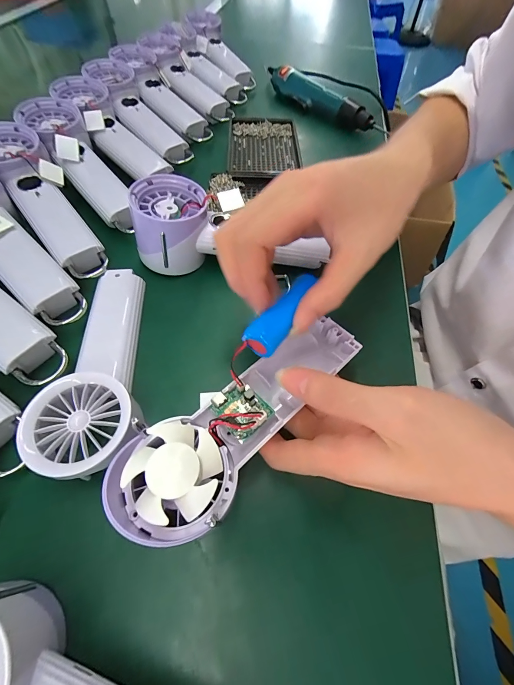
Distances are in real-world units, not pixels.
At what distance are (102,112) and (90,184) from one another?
105mm

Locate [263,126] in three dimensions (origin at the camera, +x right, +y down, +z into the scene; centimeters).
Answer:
(0.9, -29.8, 42.0)

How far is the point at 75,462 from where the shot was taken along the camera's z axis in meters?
0.171

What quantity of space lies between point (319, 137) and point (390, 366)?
406mm

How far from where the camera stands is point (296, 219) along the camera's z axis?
0.162m

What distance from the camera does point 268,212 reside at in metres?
0.167

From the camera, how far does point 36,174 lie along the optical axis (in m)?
0.293

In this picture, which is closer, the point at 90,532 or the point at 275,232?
the point at 275,232

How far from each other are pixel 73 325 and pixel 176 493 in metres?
0.166

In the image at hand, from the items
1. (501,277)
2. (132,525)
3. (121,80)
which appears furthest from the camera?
(121,80)

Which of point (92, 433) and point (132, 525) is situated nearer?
point (132, 525)

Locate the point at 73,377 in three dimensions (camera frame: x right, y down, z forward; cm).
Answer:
(-11.9, 2.2, 19.6)

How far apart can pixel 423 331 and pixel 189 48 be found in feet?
1.945

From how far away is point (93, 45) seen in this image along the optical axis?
3.350ft

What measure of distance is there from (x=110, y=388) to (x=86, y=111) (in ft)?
1.111

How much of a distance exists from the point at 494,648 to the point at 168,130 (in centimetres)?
125.2

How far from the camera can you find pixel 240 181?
345 millimetres

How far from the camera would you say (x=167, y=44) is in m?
0.478

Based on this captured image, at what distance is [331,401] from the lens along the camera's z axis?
0.511 feet

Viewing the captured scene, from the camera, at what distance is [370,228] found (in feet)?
0.567

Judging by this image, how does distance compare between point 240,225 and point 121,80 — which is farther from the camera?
point 121,80

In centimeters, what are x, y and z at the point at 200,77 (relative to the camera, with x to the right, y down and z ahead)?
(-8.7, -40.8, 46.9)

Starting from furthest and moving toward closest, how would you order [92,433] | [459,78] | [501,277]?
1. [459,78]
2. [501,277]
3. [92,433]
